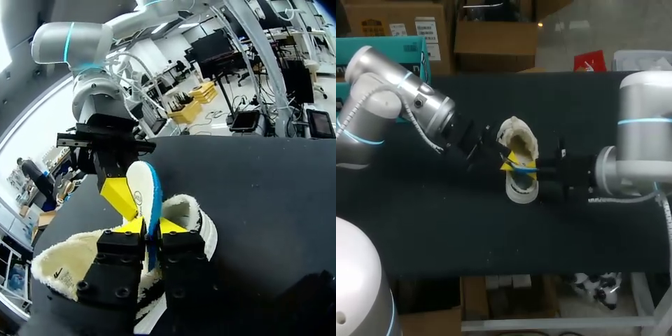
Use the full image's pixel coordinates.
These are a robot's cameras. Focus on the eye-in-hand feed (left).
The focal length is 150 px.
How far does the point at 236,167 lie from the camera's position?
205 millimetres

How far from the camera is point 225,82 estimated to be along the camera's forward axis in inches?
104.76

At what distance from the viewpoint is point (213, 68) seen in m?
1.238

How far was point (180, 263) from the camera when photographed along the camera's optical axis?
0.212ft

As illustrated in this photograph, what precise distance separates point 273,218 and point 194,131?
6.372 feet

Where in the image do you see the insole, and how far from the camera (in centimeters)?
[143, 189], 11.2 centimeters

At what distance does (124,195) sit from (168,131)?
1.781 m

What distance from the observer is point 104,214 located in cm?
29.7

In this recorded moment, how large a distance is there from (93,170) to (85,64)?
215 mm

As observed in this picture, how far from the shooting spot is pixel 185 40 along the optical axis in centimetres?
483.9

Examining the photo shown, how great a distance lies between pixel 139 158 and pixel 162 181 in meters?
0.147

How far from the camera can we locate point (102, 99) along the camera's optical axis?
7.32 inches

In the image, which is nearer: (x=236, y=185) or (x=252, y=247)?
(x=252, y=247)

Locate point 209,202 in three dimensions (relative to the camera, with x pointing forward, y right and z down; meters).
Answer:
(0.189, 0.056, 0.046)

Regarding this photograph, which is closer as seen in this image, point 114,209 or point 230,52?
point 114,209

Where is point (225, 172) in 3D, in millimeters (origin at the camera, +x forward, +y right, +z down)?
(210, 87, 7)

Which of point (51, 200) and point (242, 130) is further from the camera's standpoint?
point (51, 200)

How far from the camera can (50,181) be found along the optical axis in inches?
124.95
